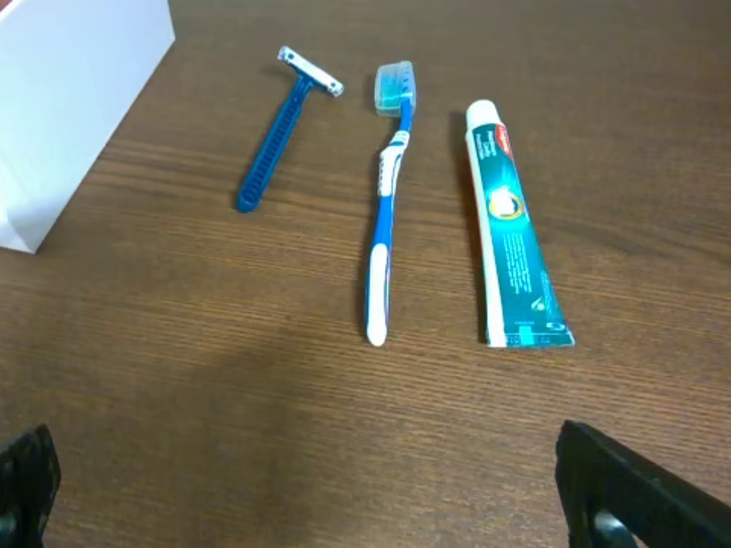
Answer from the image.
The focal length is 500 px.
To move the toothpaste tube farther from the middle of the picture, which way would it have to go, left or right?
Right.
If x were measured leftward from the right edge, which of the toothpaste tube and the image centre would have the higher x, the object or the centre?
The centre.
